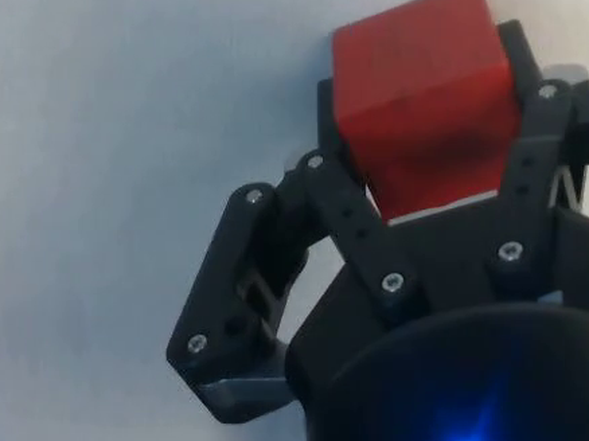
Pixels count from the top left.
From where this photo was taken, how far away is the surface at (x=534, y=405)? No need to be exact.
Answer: I'd estimate 0.11 metres.
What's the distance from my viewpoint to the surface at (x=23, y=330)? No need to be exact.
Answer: 0.36 metres from the camera.
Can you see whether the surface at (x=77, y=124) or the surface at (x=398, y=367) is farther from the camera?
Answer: The surface at (x=77, y=124) is farther.
